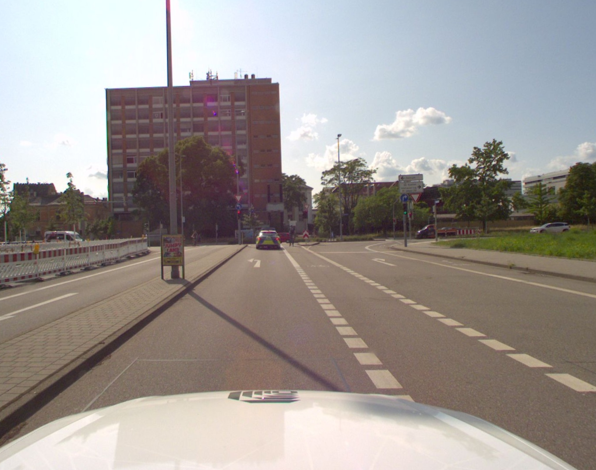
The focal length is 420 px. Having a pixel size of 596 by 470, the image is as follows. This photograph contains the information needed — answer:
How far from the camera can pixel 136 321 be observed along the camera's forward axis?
6.47m

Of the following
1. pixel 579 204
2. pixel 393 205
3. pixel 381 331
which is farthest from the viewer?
pixel 579 204

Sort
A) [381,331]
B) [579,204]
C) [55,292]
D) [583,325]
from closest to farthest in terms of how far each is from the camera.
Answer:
[381,331]
[583,325]
[55,292]
[579,204]

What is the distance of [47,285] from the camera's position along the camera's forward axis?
12.8 meters

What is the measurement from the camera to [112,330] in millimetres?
5866

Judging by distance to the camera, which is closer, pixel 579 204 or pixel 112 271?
pixel 112 271

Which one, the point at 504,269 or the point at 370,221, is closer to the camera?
the point at 504,269

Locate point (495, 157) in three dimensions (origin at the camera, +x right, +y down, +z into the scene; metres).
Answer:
(31.62, -12.48, 72.46)

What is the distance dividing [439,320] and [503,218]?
73321 mm

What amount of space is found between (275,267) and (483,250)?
13.2 meters

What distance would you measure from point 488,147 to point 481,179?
5.47 metres

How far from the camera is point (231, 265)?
1777 centimetres

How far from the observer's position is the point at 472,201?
72.1 meters

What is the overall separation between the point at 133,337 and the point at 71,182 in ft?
86.8

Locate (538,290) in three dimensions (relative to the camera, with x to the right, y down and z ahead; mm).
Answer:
(5798, 1335, 11020)

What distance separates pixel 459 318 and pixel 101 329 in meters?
5.78

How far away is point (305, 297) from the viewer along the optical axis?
9.78 m

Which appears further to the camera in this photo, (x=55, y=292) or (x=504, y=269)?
(x=504, y=269)

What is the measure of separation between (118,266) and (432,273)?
14112 mm

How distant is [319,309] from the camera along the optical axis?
27.4 ft

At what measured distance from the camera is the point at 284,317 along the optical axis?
755 cm

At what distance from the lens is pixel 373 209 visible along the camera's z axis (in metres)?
68.4

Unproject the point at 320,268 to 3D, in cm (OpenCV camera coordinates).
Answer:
(81, 128, 1682)
